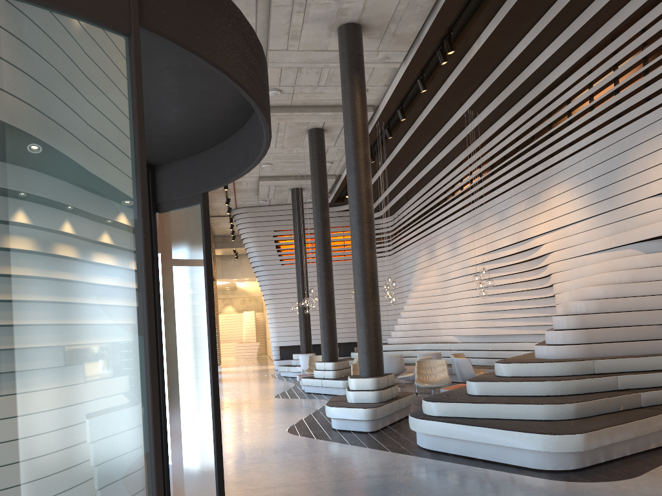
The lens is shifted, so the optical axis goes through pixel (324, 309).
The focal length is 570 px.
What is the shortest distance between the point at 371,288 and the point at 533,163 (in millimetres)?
4147

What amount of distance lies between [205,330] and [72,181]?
245 cm

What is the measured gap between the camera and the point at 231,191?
1871 centimetres

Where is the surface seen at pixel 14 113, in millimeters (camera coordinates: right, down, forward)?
(-813, -514, 1496)

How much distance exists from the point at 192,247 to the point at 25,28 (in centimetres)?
255

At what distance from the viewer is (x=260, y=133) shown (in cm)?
312

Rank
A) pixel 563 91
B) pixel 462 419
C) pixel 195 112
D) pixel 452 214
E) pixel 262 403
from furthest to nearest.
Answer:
pixel 452 214 > pixel 262 403 > pixel 563 91 > pixel 462 419 > pixel 195 112

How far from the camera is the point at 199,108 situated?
3175 mm

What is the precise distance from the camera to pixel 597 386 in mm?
6353

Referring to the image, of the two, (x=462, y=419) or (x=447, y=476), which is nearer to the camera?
(x=447, y=476)

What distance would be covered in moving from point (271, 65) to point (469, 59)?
3.34 meters

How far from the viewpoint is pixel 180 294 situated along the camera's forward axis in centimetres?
413

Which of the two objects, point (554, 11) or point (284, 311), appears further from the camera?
point (284, 311)

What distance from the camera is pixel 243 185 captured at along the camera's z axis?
59.0 ft

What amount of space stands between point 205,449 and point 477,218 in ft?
33.1

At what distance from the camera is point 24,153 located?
1.50 m

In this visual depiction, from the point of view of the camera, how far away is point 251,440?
25.5ft

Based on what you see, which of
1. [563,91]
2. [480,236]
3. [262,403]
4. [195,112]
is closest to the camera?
[195,112]

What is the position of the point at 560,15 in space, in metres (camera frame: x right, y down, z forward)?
(3.27, -4.08, 7.89)

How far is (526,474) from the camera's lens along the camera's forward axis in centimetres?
528

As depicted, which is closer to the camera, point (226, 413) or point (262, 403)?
point (226, 413)

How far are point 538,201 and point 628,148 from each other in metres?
2.43

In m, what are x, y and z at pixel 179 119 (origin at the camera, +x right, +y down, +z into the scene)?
(-0.84, -1.11, 3.32)
